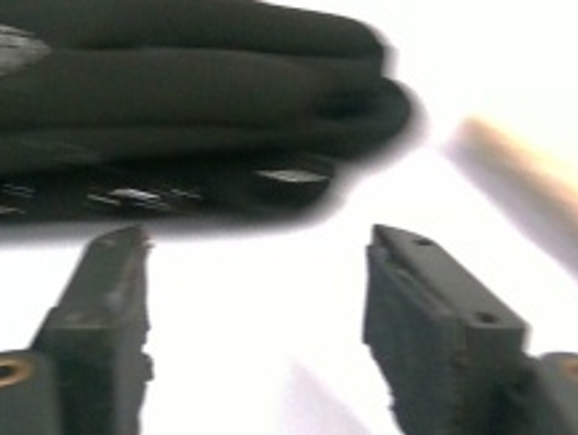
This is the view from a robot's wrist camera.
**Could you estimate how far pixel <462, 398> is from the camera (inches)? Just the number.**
2.9

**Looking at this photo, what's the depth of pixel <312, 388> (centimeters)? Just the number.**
12.9

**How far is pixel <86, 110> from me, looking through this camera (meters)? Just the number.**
0.144

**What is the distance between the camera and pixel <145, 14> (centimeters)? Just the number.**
15.4

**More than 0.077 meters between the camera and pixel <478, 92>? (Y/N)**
Y.

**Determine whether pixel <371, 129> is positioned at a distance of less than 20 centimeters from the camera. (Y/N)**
Y.

